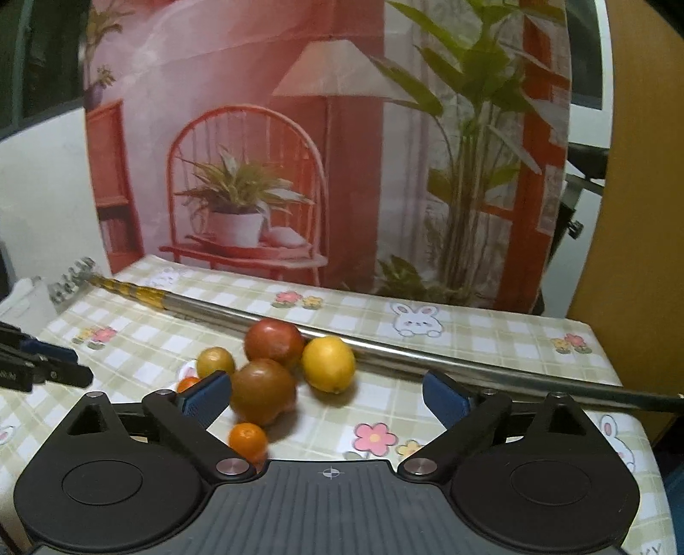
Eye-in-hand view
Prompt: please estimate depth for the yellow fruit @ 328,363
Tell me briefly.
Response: Looks like 32.2cm.

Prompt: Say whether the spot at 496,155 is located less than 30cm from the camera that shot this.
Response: Nope

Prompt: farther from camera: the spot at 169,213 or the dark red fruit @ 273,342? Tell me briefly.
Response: That's the spot at 169,213.

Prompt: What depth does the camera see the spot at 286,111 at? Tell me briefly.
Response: The spot at 286,111 sits about 57.6cm away.

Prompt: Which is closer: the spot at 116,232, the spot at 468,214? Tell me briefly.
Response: The nearer one is the spot at 468,214.

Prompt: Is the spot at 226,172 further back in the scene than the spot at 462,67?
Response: Yep

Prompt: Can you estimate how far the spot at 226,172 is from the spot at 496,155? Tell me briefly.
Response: Looks like 58.8cm.

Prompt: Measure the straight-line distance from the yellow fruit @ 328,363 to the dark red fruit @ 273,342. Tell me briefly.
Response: 6.4cm

